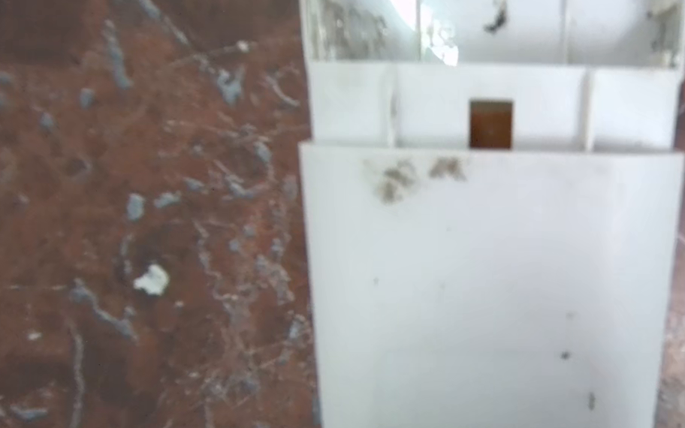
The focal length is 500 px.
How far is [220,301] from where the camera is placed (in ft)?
0.34

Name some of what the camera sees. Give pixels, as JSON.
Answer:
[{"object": "remote", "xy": [490, 306]}]

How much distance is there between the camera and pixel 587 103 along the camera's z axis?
6.1cm

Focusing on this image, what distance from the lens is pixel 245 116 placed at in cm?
9.4

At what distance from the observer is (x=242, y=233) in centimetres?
9.8

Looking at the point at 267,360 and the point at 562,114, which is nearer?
the point at 562,114

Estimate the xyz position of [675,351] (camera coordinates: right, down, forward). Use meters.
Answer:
(0.058, 0.023, 0.076)

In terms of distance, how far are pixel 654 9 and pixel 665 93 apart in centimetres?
1.2

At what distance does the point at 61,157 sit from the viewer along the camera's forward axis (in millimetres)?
106

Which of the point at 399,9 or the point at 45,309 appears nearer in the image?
the point at 399,9

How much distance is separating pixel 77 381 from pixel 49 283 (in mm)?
19

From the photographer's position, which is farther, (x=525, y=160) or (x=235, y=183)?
(x=235, y=183)

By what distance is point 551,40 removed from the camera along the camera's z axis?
0.07 m

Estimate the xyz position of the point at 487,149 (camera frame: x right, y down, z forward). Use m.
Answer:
(0.020, -0.008, 0.068)

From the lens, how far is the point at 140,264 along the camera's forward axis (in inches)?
4.17

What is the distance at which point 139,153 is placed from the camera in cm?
10.2

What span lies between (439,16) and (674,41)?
0.03 metres
